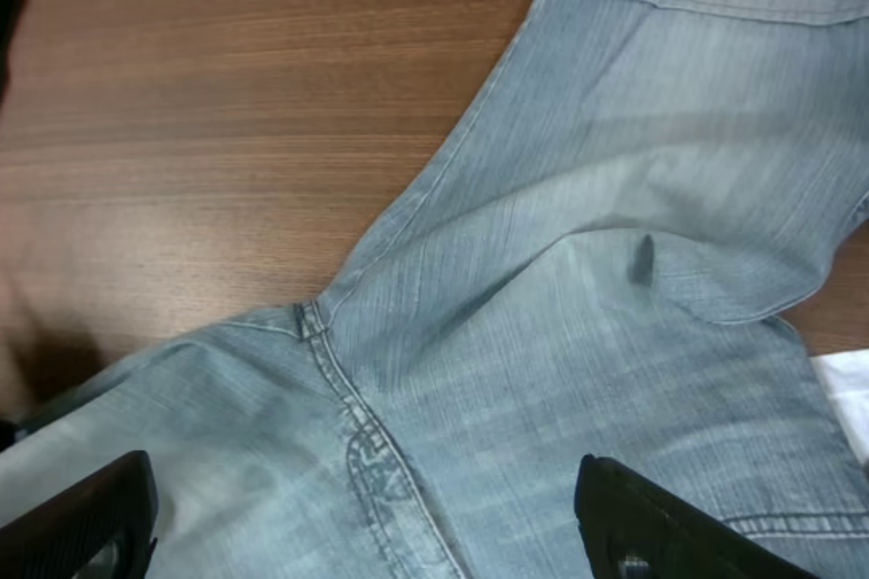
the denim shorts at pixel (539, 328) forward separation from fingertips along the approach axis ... 18.7 cm.
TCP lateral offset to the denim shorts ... Right 9.1 cm.
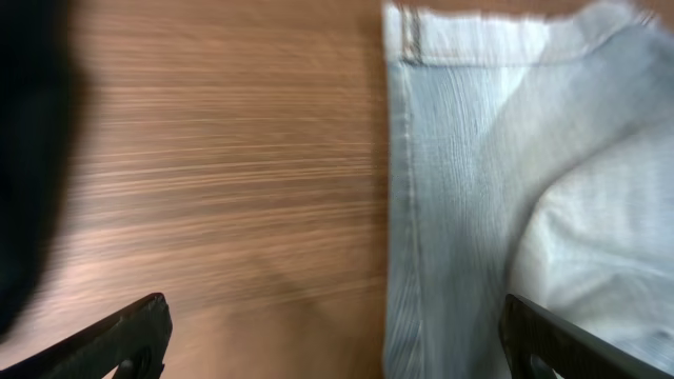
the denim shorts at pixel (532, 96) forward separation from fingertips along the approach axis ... 17.2 cm.
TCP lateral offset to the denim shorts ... Right 13.7 cm.
